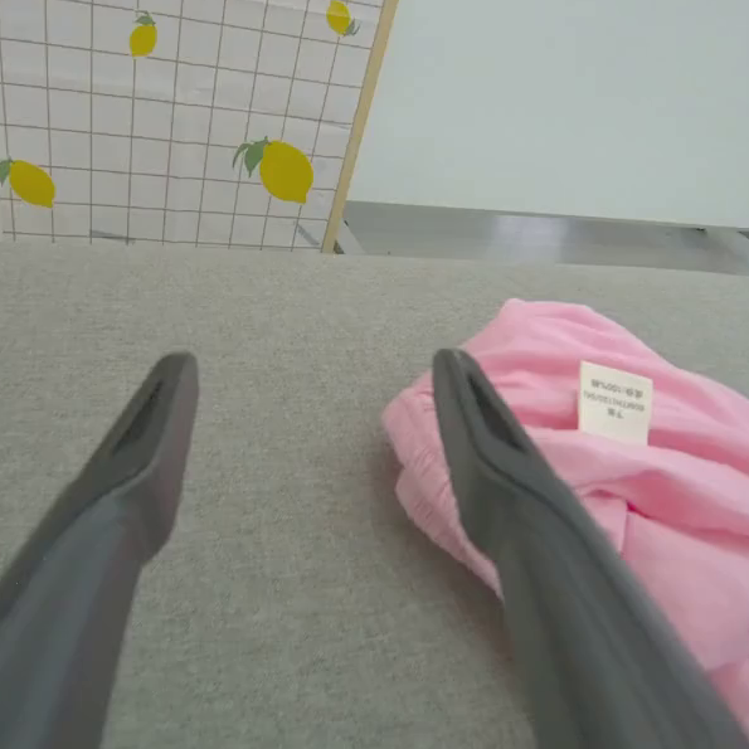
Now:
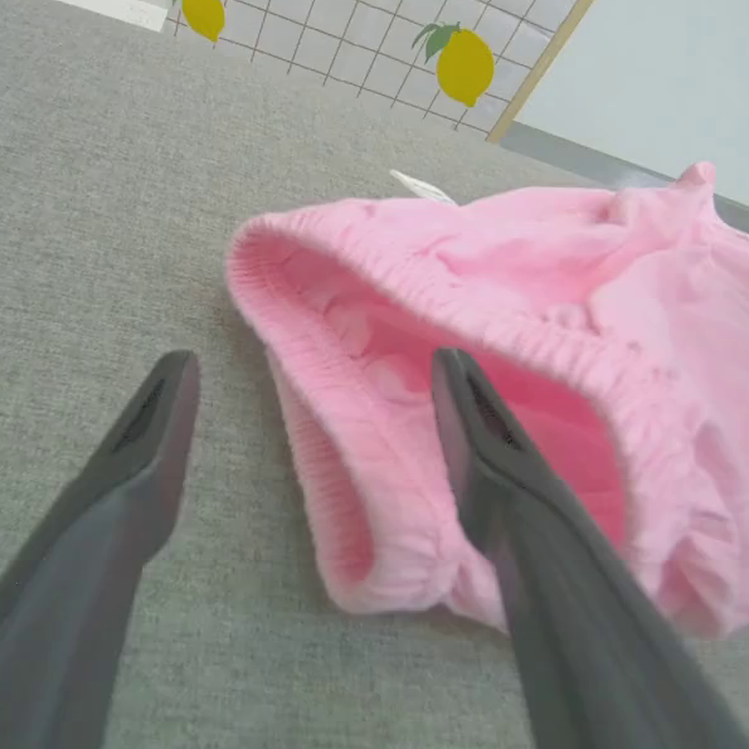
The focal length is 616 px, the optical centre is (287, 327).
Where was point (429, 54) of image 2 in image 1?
[250, 169]
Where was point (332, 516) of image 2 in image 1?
hidden
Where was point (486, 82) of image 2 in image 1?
[309, 179]
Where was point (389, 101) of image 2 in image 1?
[229, 217]
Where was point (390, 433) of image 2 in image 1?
hidden
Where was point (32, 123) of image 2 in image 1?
out of view
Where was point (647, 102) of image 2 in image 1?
[464, 155]
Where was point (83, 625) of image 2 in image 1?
on the gripper
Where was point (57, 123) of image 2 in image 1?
out of view
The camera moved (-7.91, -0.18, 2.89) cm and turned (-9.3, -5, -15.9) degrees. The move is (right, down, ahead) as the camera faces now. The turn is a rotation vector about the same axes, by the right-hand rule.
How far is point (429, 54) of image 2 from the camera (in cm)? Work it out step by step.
Match in image 1: (250, 169)
Lens distortion: small
With the camera's turn undone = (250, 169) rotated by (9.3, 5, 15.9) degrees = (364, 61)
Shift in x = 364 - 429 = -65 px
Pixels from centre = 364 - 287 = 77 px
Depth = (focal length · move right - pixels from centre · move ahead) / shift = (616 · (-7.91) - 77 · 2.89) / (-65) = (-4872.56 - 222.53) / (-65) = -5095.09 / (-65) = 78.4 cm
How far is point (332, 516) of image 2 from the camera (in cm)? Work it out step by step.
Match in image 1: hidden, so can't triangulate
Depth by eye ≈ 13.5 cm
